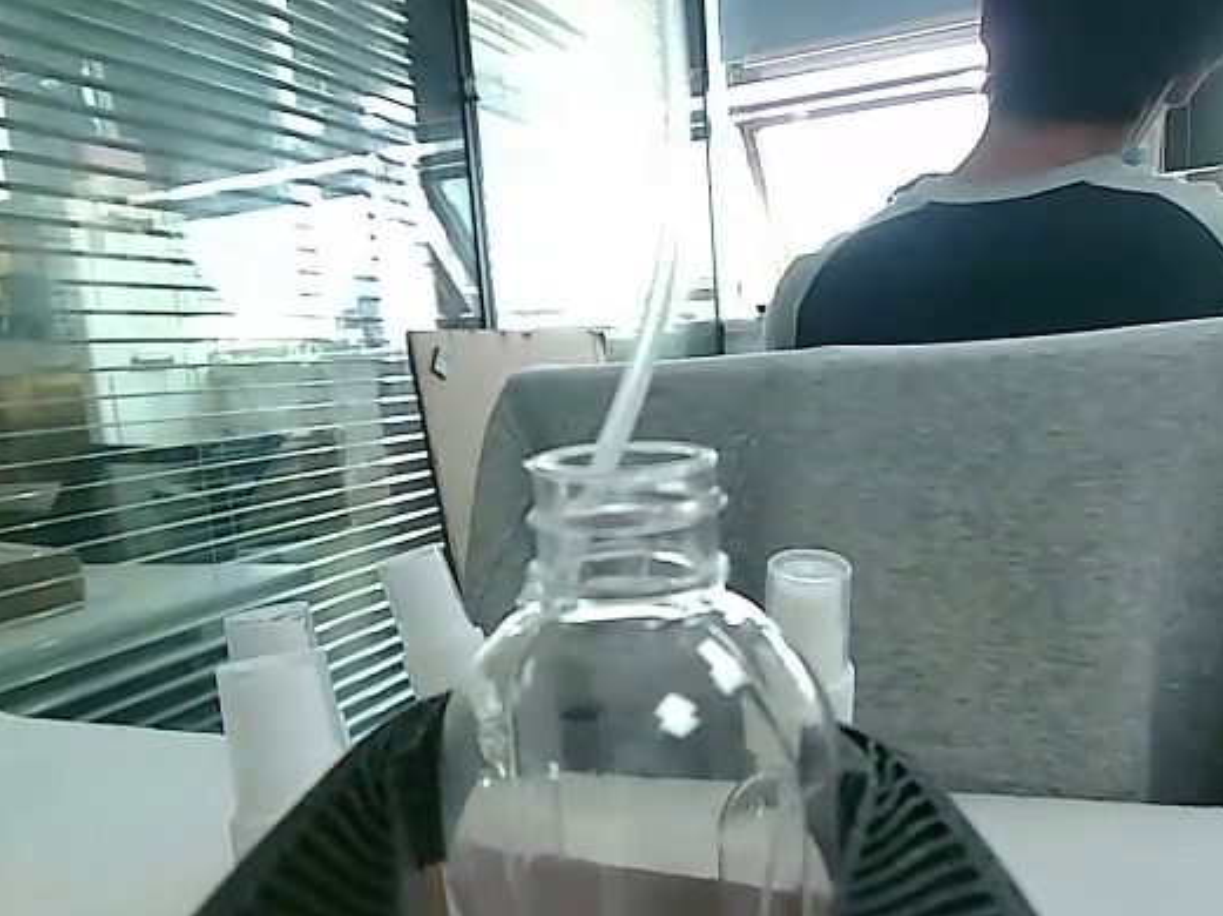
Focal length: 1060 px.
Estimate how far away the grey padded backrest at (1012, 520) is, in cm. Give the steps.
True size ≈ 21.9 cm
Opposite edges: (1012, 341), (1012, 790)
Size in the image = 790 - 341 = 449 px
Depth = focal length · true size / size in the image = 1060 · 21.9 / 449 = 51.7 cm
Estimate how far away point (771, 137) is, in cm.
292.6
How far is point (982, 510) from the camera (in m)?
0.506
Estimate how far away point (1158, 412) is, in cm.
47.3
